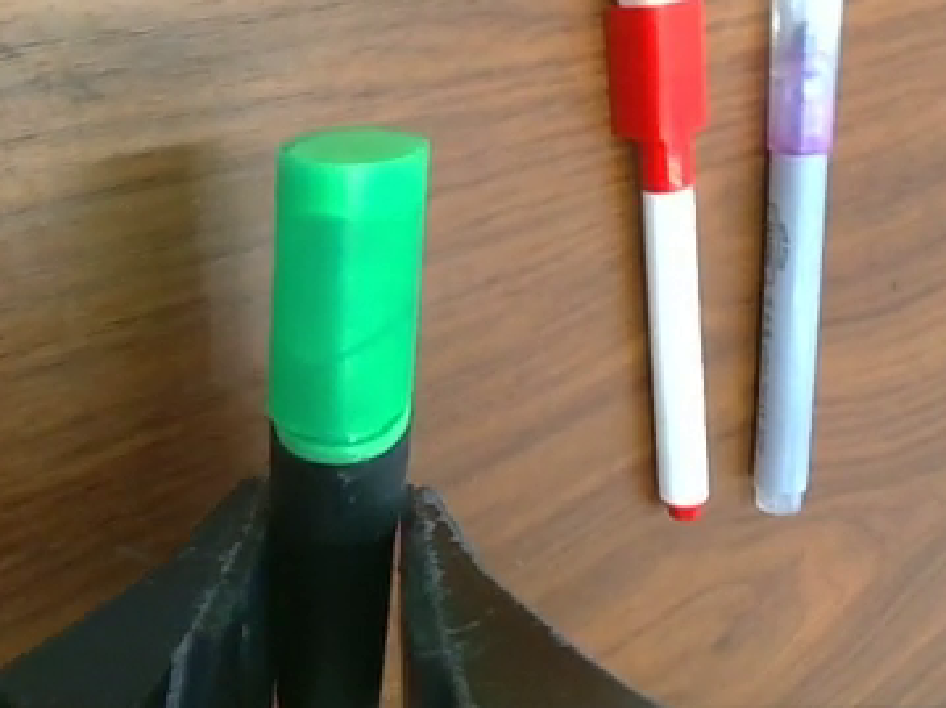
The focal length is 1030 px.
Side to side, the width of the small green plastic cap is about 16mm.
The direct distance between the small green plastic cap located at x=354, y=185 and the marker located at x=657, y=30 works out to 92mm.
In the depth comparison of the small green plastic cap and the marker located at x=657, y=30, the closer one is the small green plastic cap.
